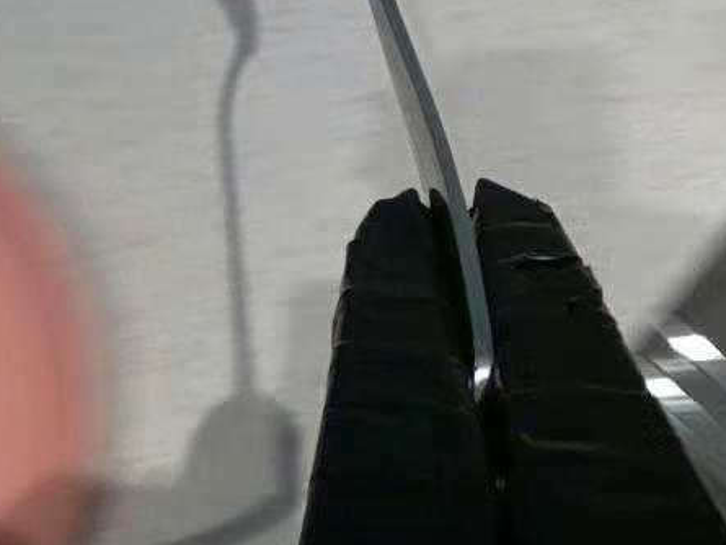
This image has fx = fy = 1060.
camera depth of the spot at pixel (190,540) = 26.8 cm.
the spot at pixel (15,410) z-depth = 27.3 cm.
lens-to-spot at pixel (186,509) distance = 27.1 cm.
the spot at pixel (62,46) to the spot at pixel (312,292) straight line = 10.4 cm.
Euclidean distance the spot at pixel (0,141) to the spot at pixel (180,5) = 6.5 cm.
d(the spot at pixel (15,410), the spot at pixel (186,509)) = 5.1 cm.
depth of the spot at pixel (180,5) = 31.5 cm.
